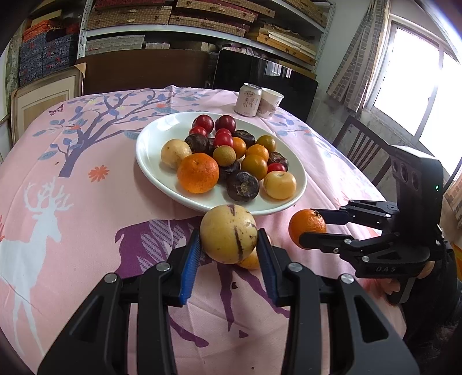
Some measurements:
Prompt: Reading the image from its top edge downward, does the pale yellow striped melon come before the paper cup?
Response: no

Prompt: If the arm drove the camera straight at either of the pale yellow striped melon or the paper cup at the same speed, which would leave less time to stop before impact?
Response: the pale yellow striped melon

